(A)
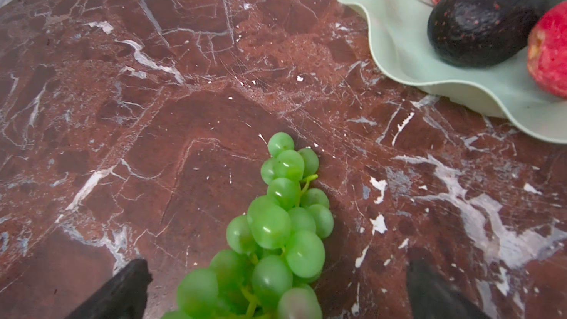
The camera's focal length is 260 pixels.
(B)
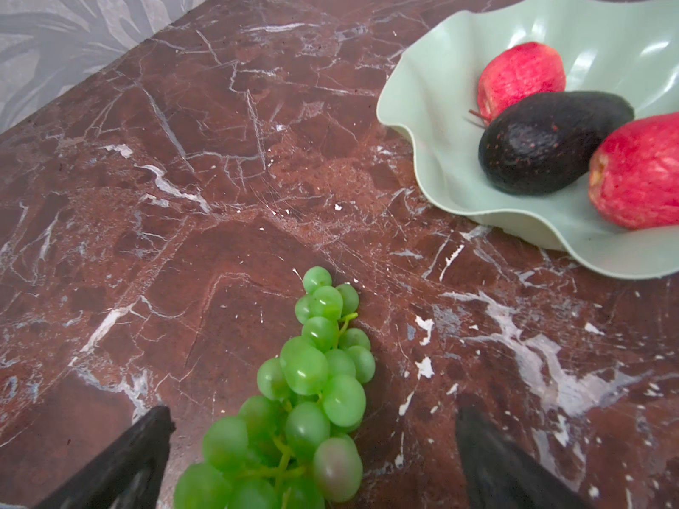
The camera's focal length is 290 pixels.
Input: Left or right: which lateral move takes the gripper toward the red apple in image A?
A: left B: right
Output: B
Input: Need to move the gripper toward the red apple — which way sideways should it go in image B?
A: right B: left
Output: A
